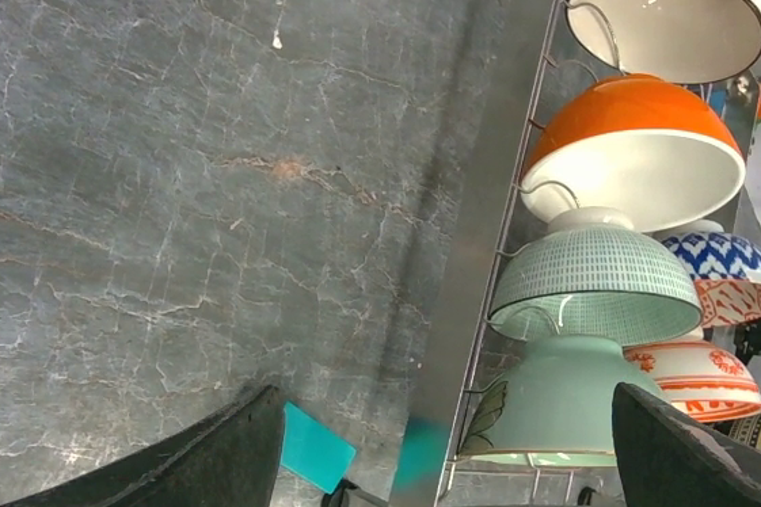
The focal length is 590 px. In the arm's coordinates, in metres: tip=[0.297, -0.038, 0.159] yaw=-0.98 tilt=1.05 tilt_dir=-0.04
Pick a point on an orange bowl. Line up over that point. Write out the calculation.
Orange bowl: at (661, 163)
Where the gripper would land: (200, 340)
Error right in the picture: about 0.222 m
Error up in the picture: about 0.087 m
Picture right, in the arm's axes = (cos(yaw), sin(yaw)) = (cos(-0.98), sin(-0.98)) = (0.557, -0.830)
Picture up, in the arm's axes = (-sin(yaw), cos(yaw)) = (0.830, 0.557)
Move = error right * picture right + error up * picture up = 0.222 * (0.557, -0.830) + 0.087 * (0.830, 0.557) = (0.196, -0.136) m
Target = tip + move = (0.297, -0.038) + (0.196, -0.136) = (0.493, -0.174) m
Distance to move = sqrt(0.196^2 + (-0.136)^2) = 0.239 m
Already lined up (within 0.02 m)? 0.239 >= 0.02, so no
